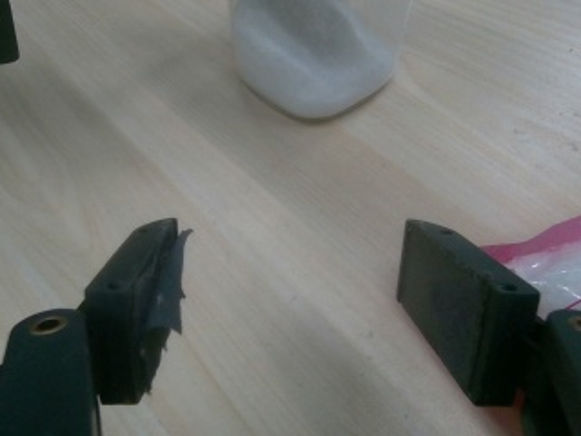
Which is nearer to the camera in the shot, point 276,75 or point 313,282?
point 313,282

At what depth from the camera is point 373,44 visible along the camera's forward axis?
7.59 inches

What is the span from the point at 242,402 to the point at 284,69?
143 mm

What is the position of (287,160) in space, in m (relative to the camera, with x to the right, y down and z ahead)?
(-0.002, -0.027, 0.184)

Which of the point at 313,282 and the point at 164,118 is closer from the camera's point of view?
the point at 313,282

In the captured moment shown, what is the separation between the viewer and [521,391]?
75mm

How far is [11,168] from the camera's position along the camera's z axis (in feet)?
0.59

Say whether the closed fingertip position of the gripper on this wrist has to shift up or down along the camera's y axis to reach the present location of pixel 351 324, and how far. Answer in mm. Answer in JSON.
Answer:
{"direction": "down", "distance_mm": 31}

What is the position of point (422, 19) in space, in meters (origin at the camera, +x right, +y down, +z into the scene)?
(0.081, -0.123, 0.251)

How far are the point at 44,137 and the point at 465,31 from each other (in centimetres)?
24.5

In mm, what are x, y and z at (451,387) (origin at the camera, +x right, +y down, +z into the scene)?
(51, 54, 131)

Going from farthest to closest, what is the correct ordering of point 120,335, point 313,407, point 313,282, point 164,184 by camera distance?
point 164,184 > point 313,282 > point 313,407 > point 120,335

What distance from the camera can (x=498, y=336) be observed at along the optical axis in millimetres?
74

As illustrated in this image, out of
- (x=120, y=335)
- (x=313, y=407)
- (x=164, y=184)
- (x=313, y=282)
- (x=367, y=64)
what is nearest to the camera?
(x=120, y=335)

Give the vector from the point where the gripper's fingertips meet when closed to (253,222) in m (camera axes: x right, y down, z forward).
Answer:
(-0.014, -0.005, 0.052)

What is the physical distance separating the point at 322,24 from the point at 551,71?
0.13m

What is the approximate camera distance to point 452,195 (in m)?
0.17

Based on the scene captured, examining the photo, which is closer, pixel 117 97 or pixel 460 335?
pixel 460 335

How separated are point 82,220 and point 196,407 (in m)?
0.09

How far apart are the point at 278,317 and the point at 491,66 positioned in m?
0.18

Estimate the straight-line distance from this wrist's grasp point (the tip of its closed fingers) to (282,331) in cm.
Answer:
4.3

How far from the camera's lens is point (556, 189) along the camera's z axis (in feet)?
0.58

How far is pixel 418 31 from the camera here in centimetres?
24.3

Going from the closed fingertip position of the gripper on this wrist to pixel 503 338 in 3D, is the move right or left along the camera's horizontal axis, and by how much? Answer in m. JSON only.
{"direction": "right", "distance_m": 0.040}

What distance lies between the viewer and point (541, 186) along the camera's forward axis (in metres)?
0.18

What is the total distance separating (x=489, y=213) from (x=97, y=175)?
0.567 ft

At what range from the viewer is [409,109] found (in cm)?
20.4
